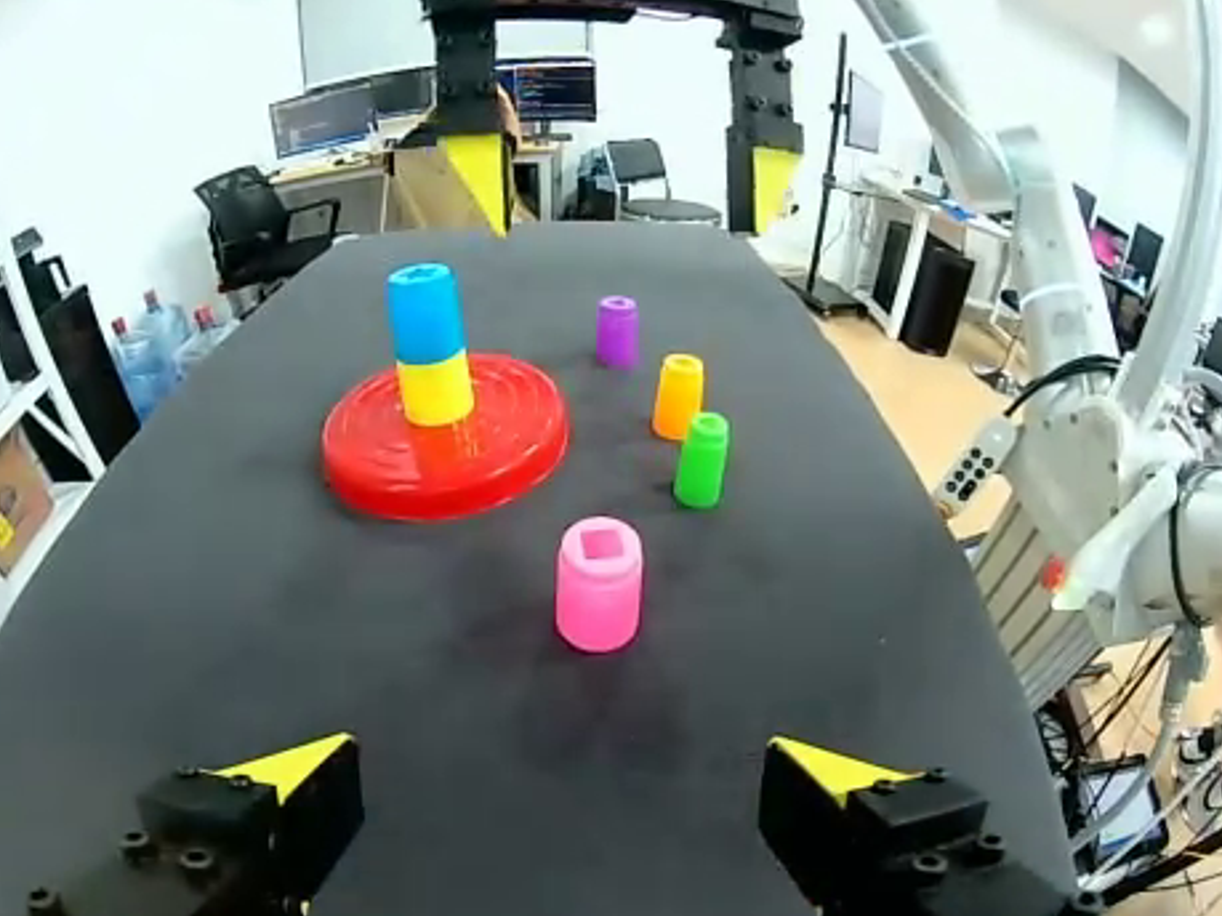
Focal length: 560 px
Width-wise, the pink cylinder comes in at thirty-nine millimetres.
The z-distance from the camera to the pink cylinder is two hundred thirty-two millimetres.
